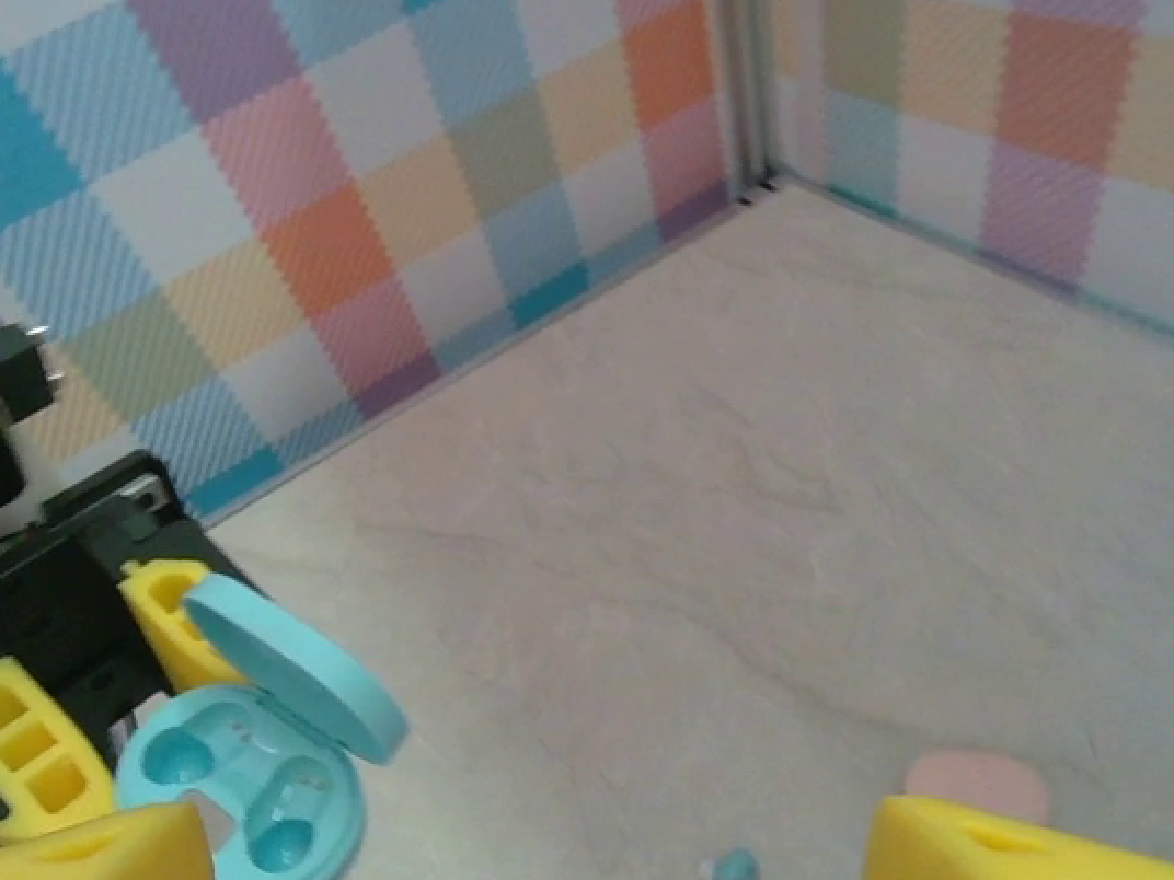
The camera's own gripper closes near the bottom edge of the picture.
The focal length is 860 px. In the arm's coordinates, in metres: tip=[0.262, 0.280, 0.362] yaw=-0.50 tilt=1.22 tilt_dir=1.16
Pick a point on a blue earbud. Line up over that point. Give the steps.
Blue earbud: pixel (730, 874)
Where the gripper would land: below the picture
Gap right in the picture ≈ 0.012 m
Gap up in the picture ≈ 0.118 m
Picture right, in the arm's axes = (cos(yaw), sin(yaw)) = (cos(-0.50), sin(-0.50)) = (0.878, -0.479)
Picture up, in the arm's axes = (-sin(yaw), cos(yaw)) = (0.479, 0.878)
Move = gap right × picture right + gap up × picture up = 0.012 × (0.878, -0.479) + 0.118 × (0.479, 0.878) = (0.067, 0.098) m
Goal = tip + move = (0.262, 0.280) + (0.067, 0.098) = (0.329, 0.378) m
Length of the move = √(0.067² + 0.098²) = 0.119 m
Lined up to begin with (within 0.02 m)? 0.119 ≥ 0.02, so no
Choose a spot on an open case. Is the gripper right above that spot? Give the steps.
Open case: pixel (261, 806)
Where the gripper would land: below the picture
Gap right in the picture ≈ -0.077 m
Gap up in the picture ≈ 0.043 m
Picture right, in the arm's axes = (cos(yaw), sin(yaw)) = (cos(-0.50), sin(-0.50)) = (0.878, -0.479)
Picture up, in the arm's axes = (-sin(yaw), cos(yaw)) = (0.479, 0.878)
Move = gap right × picture right + gap up × picture up = -0.077 × (0.878, -0.479) + 0.043 × (0.479, 0.878) = (-0.047, 0.075) m
Goal = tip + move = (0.262, 0.280) + (-0.047, 0.075) = (0.215, 0.355) m
Length of the move = √((-0.047)² + 0.075²) = 0.089 m
Lined up (within 0.02 m)? 0.089 ≥ 0.02, so no
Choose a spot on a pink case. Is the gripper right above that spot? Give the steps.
Pink case: pixel (973, 780)
Where the gripper would land: below the picture
Gap right in the picture ≈ 0.129 m
Gap up in the picture ≈ 0.144 m
Picture right, in the arm's axes = (cos(yaw), sin(yaw)) = (cos(-0.50), sin(-0.50)) = (0.878, -0.479)
Picture up, in the arm's axes = (-sin(yaw), cos(yaw)) = (0.479, 0.878)
Move = gap right × picture right + gap up × picture up = 0.129 × (0.878, -0.479) + 0.144 × (0.479, 0.878) = (0.182, 0.065) m
Goal = tip + move = (0.262, 0.280) + (0.182, 0.065) = (0.444, 0.345) m
Length of the move = √(0.182² + 0.065²) = 0.193 m
Lined up (within 0.02 m)? 0.193 ≥ 0.02, so no
